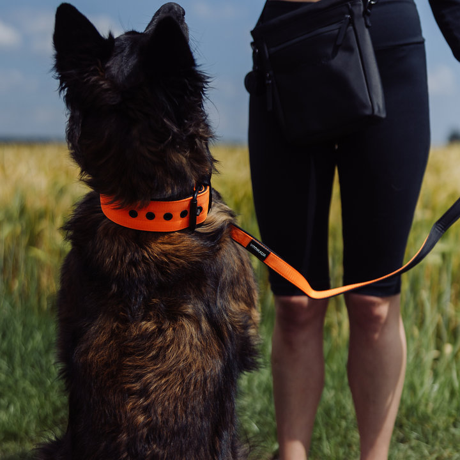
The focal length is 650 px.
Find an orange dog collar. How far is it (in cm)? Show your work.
Position in the image: (163, 212)
Edge pixels: (108, 217), (210, 208)
Apparent span = √((210 − 108)² + (217 − 208)²) = 102 px
True span ≈ 14.5 cm
Distance = focal length × true span / apparent span = 650 × 14.5 / 102 = 92.4 cm
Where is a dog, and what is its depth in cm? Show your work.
Position in the image: (135, 277)
Edge pixels: (129, 31), (164, 459)
Apparent span = √((164 − 129)² + (459 − 31)²) = 429 px
True span ≈ 58.8 cm
Distance = focal length × true span / apparent span = 650 × 58.8 / 429 = 89.1 cm
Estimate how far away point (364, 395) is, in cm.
109.9
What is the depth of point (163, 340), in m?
0.86
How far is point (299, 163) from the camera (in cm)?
104.9
